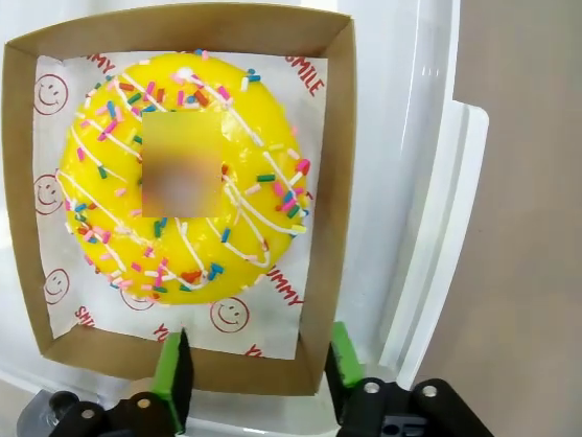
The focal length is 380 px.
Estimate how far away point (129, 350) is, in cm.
16.2
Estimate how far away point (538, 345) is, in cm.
16.3
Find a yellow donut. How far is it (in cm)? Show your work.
Position in the image: (183, 179)
Edges: (125, 69), (237, 292)
Apparent size = √((237 − 125)² + (292 − 69)²) = 250 px
Real size ≈ 8.9 cm
Depth = focal length × real size / apparent size = 380 × 8.9 / 250 = 13.5 cm
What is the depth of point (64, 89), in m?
0.140
